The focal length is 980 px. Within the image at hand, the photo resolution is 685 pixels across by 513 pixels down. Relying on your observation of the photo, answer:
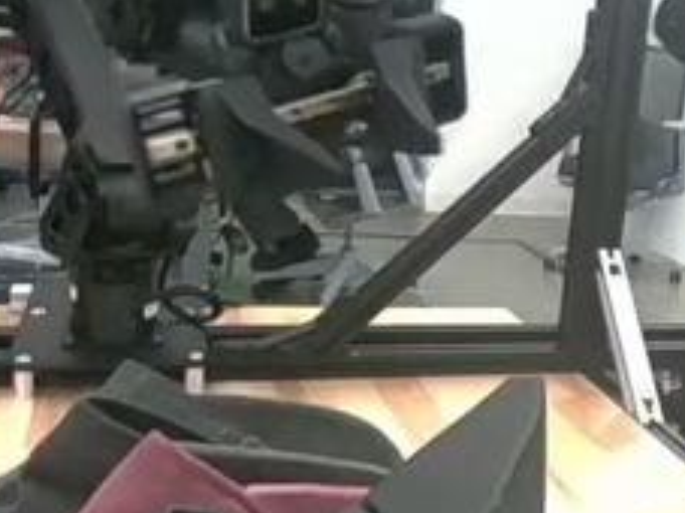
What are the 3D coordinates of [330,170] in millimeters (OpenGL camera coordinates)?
(-4, 42, -501)

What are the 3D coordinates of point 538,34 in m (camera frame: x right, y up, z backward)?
(0.917, 1.048, -4.545)

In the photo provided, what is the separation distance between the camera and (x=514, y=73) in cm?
463.1

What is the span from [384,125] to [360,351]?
298mm

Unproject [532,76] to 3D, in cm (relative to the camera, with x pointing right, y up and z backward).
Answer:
(89.9, 85.7, -460.3)

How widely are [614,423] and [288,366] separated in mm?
248

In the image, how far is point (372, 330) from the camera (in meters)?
0.82

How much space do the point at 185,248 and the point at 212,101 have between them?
0.25 meters

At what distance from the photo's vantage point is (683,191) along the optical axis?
375.0cm

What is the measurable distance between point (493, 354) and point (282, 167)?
34.9cm

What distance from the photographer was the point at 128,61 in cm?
62.4

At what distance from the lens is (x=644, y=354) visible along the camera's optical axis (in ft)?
2.42

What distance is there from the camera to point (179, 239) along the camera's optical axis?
2.374ft

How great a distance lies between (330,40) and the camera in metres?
0.53

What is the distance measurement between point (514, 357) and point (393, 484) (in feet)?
2.40

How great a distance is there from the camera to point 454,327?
0.84 metres

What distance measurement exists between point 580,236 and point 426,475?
0.73 meters

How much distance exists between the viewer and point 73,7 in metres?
0.67
